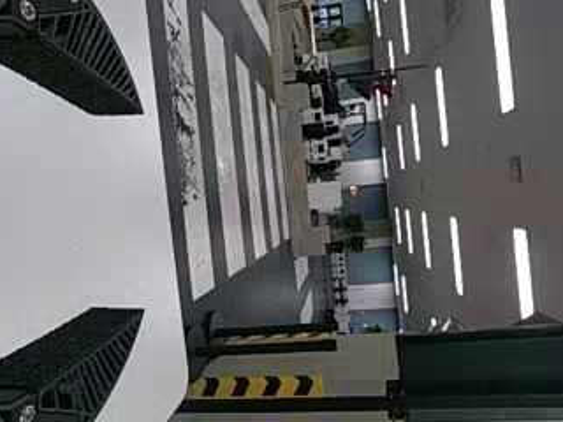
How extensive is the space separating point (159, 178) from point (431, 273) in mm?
8263

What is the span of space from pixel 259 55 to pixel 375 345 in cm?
425.9

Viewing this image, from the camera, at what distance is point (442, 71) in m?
5.919

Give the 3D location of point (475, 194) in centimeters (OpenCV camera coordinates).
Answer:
(253.2, -21.8, 498.7)

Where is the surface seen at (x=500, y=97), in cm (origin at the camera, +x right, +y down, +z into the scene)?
(220.9, -114.7, 384.6)

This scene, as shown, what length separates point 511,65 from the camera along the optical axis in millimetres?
3625

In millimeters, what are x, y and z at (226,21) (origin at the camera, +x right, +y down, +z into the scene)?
(-568, -1930, 3866)

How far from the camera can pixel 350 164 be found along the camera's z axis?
12981 millimetres

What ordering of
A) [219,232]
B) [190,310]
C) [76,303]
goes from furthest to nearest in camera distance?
[219,232], [190,310], [76,303]

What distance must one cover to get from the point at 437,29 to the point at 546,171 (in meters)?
3.740

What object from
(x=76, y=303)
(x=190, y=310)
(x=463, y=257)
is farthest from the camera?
(x=463, y=257)

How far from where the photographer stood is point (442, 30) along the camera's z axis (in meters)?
5.677

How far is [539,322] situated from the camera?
1586mm

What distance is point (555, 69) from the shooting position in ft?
9.576

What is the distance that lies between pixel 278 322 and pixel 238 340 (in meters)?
2.146

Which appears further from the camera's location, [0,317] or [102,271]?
[102,271]

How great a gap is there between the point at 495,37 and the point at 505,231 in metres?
2.004

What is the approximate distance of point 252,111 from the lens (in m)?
4.607

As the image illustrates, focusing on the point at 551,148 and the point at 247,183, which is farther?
the point at 247,183

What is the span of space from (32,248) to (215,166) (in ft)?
9.238

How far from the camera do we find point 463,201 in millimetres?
5539

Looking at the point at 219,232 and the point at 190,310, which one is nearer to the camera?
the point at 190,310

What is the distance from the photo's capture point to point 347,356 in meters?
2.519
